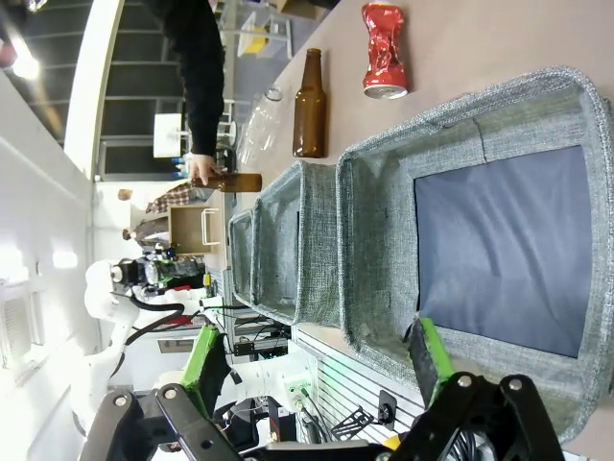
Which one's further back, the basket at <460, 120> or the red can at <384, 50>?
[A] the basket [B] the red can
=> B
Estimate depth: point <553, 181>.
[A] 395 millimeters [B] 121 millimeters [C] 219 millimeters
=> C
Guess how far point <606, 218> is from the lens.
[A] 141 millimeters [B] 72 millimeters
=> A
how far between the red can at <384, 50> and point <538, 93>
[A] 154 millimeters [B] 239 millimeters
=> B
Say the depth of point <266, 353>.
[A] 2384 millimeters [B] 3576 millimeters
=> A
